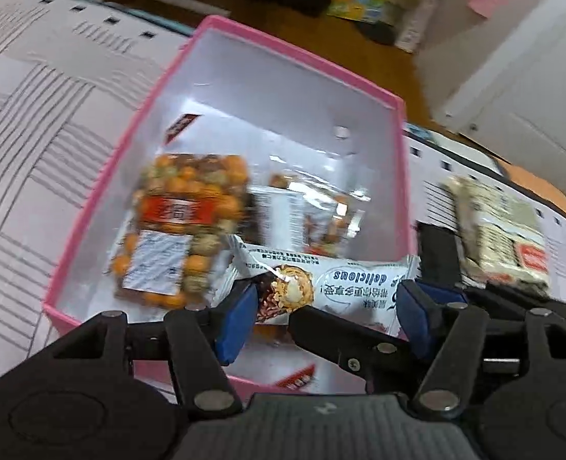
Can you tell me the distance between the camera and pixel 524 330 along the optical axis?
0.082 meters

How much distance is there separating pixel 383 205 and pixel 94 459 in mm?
293

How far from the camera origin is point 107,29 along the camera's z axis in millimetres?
378

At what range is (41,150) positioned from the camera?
0.922 feet

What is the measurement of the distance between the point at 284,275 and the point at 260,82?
0.255 metres

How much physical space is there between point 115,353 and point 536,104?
5.232ft

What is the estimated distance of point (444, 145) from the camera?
55.6cm

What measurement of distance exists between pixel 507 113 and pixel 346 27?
0.774 meters

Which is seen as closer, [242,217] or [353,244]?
[242,217]

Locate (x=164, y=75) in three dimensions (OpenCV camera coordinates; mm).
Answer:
(-86, -106, 248)

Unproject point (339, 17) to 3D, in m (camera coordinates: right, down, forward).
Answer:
(0.228, -0.923, 1.489)

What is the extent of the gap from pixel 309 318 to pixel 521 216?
433 mm

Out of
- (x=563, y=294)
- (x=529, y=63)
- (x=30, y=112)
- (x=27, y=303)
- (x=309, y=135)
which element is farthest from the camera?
(x=529, y=63)

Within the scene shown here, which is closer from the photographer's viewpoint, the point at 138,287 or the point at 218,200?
the point at 138,287

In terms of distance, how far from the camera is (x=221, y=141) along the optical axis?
37.4 centimetres

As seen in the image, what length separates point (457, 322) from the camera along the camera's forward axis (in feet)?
0.311

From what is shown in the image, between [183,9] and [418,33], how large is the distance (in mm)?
1057

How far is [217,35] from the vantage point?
1.015 feet

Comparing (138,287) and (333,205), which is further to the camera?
(333,205)

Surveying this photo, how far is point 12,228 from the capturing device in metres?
0.246

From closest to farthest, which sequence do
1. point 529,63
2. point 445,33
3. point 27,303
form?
point 27,303 < point 529,63 < point 445,33

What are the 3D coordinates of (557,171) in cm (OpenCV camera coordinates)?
(129.0, -25.8, 147.2)

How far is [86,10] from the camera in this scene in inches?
14.91
